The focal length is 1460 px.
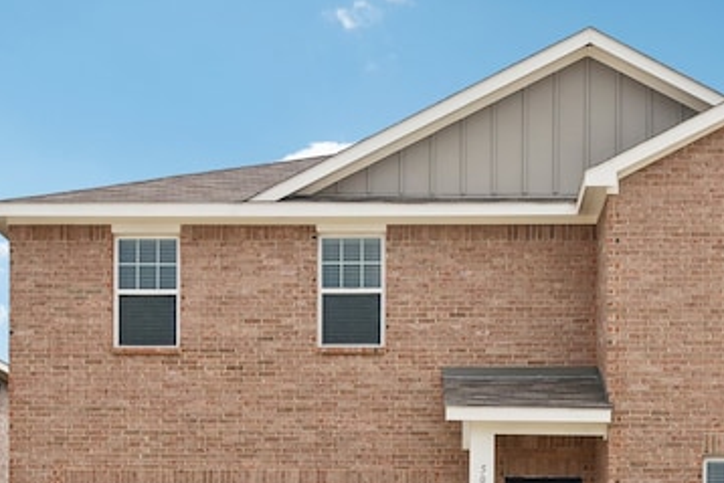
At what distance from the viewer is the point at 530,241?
19908mm

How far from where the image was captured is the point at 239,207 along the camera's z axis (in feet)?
65.2

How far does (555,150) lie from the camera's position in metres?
20.3

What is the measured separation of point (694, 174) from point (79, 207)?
819 centimetres

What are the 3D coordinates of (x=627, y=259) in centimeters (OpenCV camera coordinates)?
(337, 23, 1829)

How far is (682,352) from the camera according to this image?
18.2 metres

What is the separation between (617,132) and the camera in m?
20.4

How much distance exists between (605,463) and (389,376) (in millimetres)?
3269

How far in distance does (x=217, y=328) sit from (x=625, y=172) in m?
5.99

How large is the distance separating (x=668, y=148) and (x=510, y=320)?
3329 mm

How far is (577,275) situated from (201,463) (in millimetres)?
5730

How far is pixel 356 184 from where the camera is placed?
803 inches

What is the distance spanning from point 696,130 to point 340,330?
554 centimetres

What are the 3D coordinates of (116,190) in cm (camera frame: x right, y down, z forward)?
(-344, -71, 2075)

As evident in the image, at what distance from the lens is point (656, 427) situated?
1811 centimetres

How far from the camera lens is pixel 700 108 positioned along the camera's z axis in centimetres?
2032

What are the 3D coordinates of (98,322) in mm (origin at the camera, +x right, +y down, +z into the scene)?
(-3608, 1113, 20243)

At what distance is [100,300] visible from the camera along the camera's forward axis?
20.3 meters
